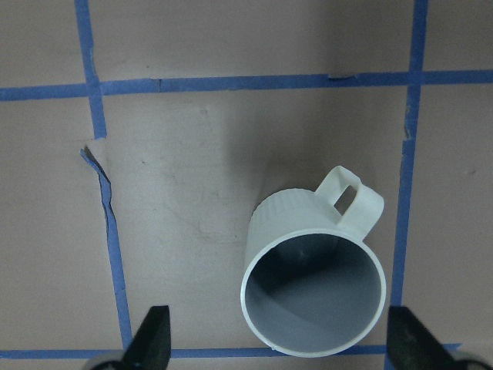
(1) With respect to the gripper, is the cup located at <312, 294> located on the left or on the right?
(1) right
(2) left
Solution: 1
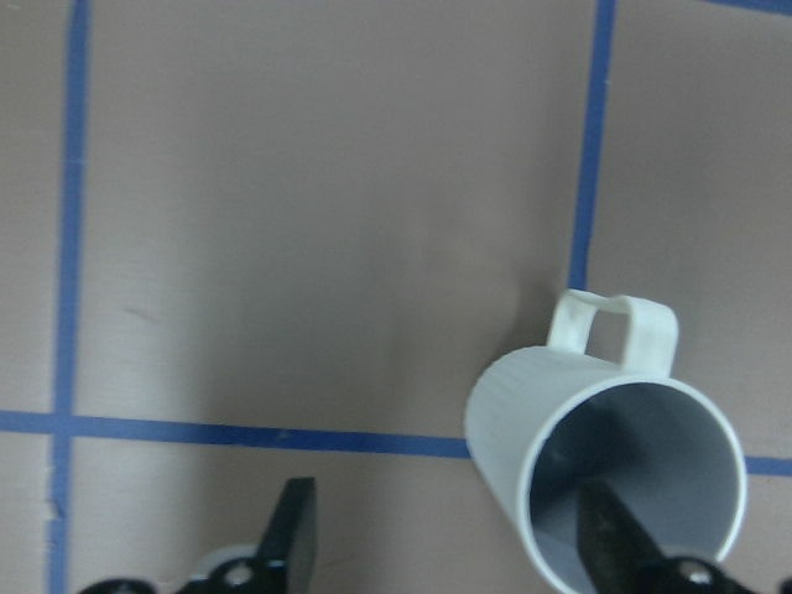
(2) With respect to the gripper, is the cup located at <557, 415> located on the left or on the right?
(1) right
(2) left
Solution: 1
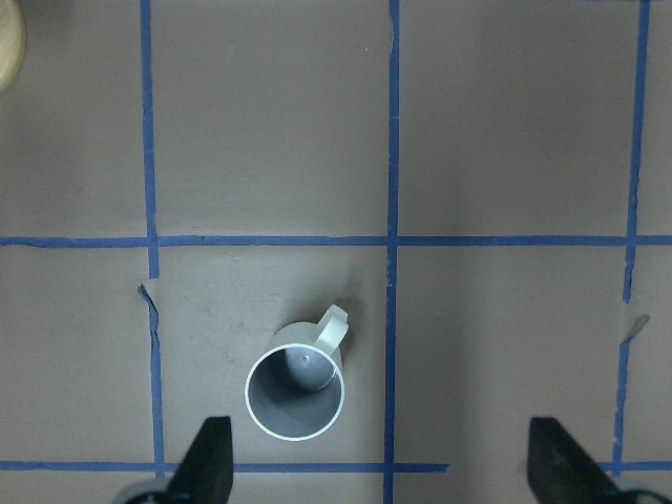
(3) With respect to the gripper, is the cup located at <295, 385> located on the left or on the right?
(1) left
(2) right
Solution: 1
